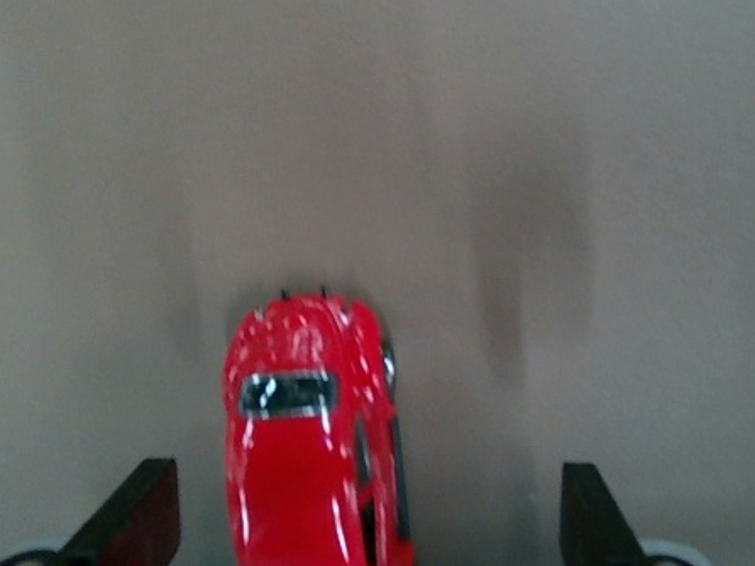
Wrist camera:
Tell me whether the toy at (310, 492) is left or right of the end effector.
left
